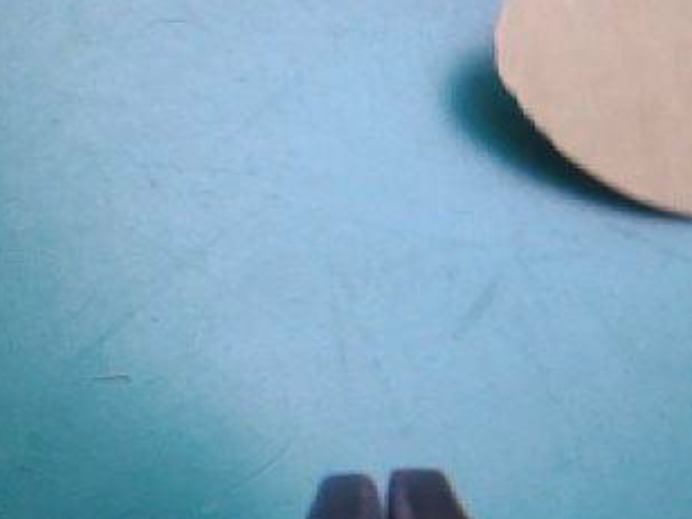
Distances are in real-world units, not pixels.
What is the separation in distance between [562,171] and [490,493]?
0.095 meters

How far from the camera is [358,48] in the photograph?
31.7 cm

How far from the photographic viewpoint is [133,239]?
0.297 m

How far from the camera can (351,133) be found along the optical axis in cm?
31.3

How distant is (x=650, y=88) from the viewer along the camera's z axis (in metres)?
0.305

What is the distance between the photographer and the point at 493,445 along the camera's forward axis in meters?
0.306

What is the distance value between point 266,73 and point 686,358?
0.146 meters

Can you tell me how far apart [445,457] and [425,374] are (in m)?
0.023

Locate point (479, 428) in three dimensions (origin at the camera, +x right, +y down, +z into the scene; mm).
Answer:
(37, 47, 306)

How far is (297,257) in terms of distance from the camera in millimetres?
304

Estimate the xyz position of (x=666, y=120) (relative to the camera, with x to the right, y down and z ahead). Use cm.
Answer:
(8.9, -3.9, 30.6)

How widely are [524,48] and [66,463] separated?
0.533 feet

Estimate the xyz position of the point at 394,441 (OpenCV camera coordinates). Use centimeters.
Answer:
(1.3, 5.0, 30.1)

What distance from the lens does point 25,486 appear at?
282 millimetres

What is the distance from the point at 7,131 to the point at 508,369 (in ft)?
0.492

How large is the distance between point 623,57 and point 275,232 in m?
0.107

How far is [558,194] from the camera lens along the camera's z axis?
322 mm

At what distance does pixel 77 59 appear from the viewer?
302 millimetres
